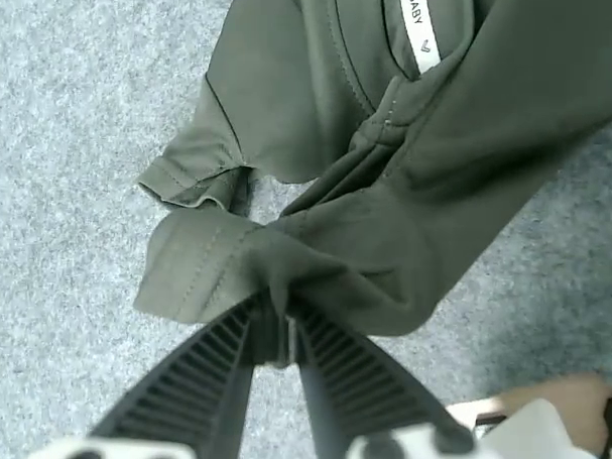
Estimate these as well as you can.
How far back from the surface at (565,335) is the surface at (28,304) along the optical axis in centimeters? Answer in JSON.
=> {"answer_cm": 6.7}
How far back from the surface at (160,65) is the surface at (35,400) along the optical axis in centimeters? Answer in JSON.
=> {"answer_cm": 5.7}
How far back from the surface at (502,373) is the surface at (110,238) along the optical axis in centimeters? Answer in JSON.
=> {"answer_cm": 3.8}
